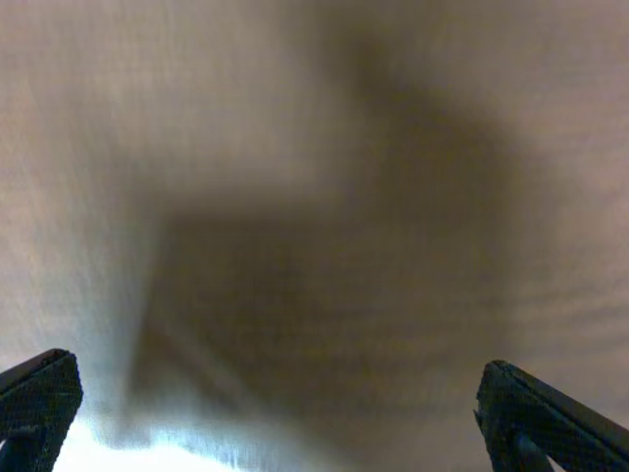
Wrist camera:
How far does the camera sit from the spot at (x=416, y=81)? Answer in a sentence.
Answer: The spot at (x=416, y=81) is at a depth of 140 mm.
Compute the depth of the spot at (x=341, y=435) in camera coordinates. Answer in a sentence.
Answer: From the lens, the spot at (x=341, y=435) is about 125 mm away.
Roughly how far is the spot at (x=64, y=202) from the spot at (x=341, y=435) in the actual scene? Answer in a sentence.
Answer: Measured point to point, the spot at (x=64, y=202) and the spot at (x=341, y=435) are 108 mm apart.
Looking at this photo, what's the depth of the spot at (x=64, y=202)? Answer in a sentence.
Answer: The distance between the lens and the spot at (x=64, y=202) is 123 mm.
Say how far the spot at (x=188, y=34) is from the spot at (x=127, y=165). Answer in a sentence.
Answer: The vector from the spot at (x=188, y=34) to the spot at (x=127, y=165) has a length of 47 mm.
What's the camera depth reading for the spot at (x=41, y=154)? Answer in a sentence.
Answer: The spot at (x=41, y=154) sits 124 mm from the camera.
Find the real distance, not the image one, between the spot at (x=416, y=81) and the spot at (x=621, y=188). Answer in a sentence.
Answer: The segment joining the spot at (x=416, y=81) and the spot at (x=621, y=188) has a length of 73 mm.
